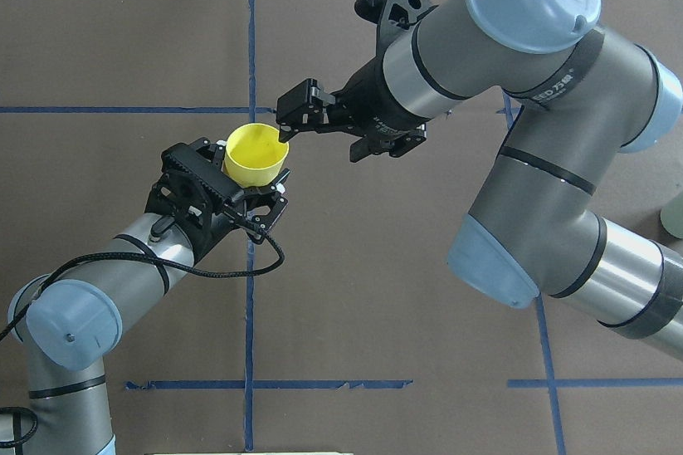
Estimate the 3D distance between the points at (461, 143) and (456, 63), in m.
0.485
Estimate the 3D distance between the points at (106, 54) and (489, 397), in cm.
75.0
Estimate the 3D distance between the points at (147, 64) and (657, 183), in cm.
79.6
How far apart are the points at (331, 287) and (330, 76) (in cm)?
33.6
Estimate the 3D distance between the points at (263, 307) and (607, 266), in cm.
45.5
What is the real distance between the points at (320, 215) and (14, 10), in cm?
60.7
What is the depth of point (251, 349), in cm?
77.2
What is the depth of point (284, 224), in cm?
83.2
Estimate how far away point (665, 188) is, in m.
0.854
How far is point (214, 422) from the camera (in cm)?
73.8
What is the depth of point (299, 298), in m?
0.796
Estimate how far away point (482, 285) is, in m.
0.449
